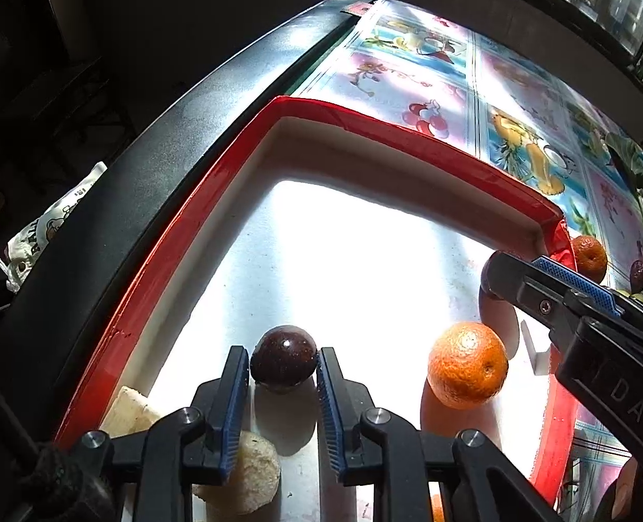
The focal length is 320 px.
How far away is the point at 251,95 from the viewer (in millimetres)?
214

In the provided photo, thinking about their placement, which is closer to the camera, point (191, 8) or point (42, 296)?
point (42, 296)

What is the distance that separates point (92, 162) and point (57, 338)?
1.419 meters

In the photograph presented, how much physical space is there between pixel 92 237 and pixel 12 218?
1455 millimetres

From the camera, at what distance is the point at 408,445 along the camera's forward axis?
66 mm

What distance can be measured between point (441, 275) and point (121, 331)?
15.5 cm

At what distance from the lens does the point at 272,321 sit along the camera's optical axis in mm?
140

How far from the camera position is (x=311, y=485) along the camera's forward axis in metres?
0.107

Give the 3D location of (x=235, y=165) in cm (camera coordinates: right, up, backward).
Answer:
(-4.5, 5.1, -16.0)

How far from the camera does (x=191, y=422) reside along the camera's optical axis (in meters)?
0.070

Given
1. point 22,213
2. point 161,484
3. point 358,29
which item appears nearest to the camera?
point 161,484

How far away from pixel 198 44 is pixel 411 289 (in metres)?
1.577

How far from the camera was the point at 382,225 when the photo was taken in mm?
171

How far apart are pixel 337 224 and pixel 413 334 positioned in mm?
69

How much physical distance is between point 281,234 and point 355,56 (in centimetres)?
23.5

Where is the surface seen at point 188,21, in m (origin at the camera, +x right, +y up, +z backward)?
(-0.562, 1.114, -1.058)

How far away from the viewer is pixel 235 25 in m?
1.072

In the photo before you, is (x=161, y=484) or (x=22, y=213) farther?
(x=22, y=213)

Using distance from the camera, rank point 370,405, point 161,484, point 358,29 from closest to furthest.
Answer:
point 161,484 < point 370,405 < point 358,29

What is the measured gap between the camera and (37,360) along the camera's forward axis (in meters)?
0.109

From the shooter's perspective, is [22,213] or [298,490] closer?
[298,490]

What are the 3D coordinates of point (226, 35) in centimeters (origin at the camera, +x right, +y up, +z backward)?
(-38.8, 102.3, -112.3)

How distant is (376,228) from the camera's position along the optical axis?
6.70 inches
